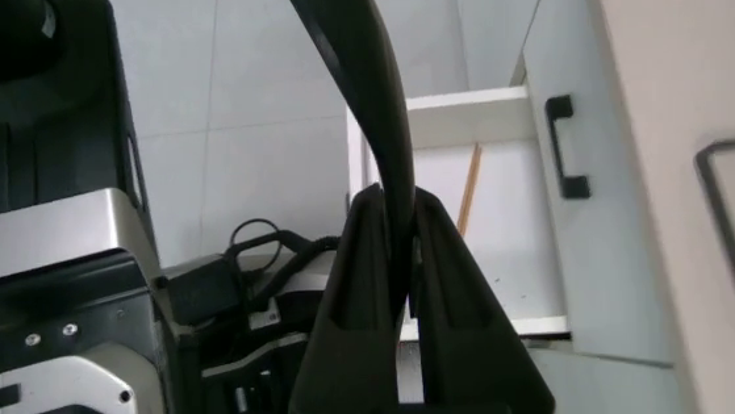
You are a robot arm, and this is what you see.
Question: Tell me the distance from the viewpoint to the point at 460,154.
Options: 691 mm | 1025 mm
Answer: 691 mm

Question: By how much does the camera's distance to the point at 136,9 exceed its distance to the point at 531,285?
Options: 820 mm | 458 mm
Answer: 820 mm

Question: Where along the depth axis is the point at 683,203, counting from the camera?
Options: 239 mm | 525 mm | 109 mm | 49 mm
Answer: 239 mm

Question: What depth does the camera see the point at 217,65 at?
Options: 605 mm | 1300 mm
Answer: 1300 mm

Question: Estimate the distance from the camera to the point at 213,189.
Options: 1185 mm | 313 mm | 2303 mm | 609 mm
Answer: 1185 mm

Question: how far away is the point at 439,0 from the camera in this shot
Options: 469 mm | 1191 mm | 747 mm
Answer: 1191 mm

